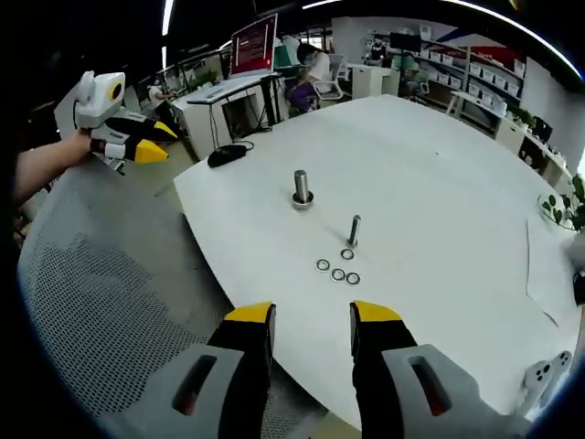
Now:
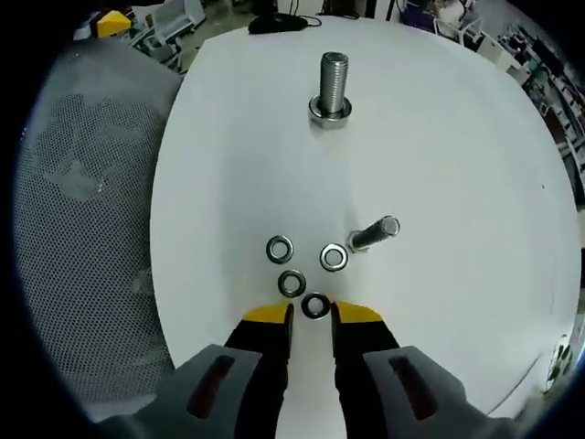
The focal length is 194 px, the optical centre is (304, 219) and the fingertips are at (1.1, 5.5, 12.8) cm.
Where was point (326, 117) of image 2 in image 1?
[303, 203]
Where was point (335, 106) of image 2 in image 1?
[306, 196]
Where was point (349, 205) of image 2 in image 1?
[337, 233]
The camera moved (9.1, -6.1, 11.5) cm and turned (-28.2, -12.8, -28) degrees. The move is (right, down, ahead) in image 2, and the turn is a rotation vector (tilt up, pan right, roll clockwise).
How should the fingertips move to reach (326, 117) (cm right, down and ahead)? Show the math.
In image 1: (303, 203)
Lens distortion: small
Without the rotation = (303, 203) rotated by (28.2, 12.8, 28) degrees = (386, 109)
Shift in x = 386 - 326 = 60 px
Pixels from centre = 386 - 304 = 82 px
Depth = (focal length * move right - pixels from centre * move ahead) / shift = (194 * 9.1 - 82 * 11.5) / 60 = (1765.4 - 943) / 60 = 822.4 / 60 = 13.7 cm
Right of the camera: about 1.8 cm
Down from the camera: about -8.0 cm
From the fingertips = (right, down, depth) - fingertips = (1.8, -8.0, 13.7) - (1.1, 5.5, 12.8) = (0.7, -13.5, 0.9) cm
Is that point where the fingertips would close? no
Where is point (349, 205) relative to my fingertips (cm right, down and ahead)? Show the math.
In image 1: (337, 233)
Lens distortion: small
Without the rotation = (337, 233) rotated by (28.2, 12.8, 28) degrees = (400, 162)
Shift in x = 400 - 349 = 51 px
Pixels from centre = 400 - 304 = 96 px
Depth = (focal length * move right - pixels from centre * move ahead) / shift = (194 * 9.1 - 96 * 11.5) / 51 = (1765.4 - 1104) / 51 = 661.4 / 51 = 13.0 cm
Right of the camera = (x - centre x) * depth / focal length = (349 - 304) * 13.0 / 194 = 3.0 cm
Down from the camera = (y - centre y) * depth / focal length = (205 - 219) * 13.0 / 194 = -0.9 cm
From the fingertips = (right, down, depth) - fingertips = (3.0, -0.9, 13.0) - (1.1, 5.5, 12.8) = (1.9, -6.4, 0.2) cm
Is that point where the fingertips would close? no
